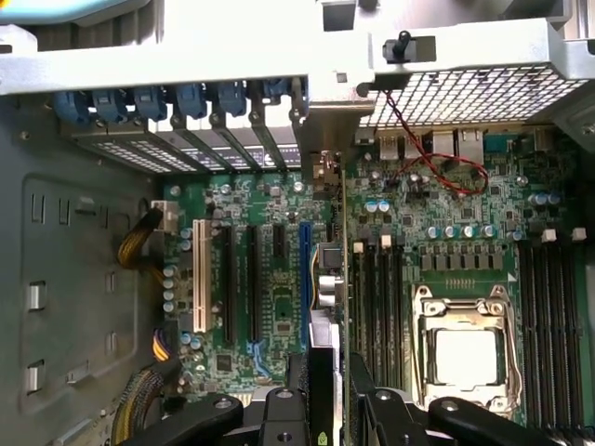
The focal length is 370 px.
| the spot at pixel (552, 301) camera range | 26.7cm. |
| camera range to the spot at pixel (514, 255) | 27.4cm. |
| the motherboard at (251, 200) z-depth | 29.3cm. |
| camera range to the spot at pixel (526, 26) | 13.3cm. |
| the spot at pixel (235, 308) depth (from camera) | 28.8cm. |
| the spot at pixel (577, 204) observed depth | 27.1cm. |
